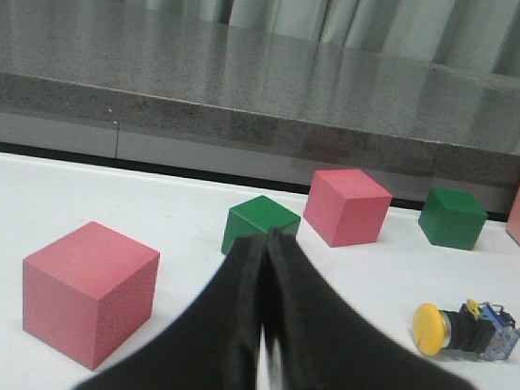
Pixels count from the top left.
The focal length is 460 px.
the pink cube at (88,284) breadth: 9.0 cm
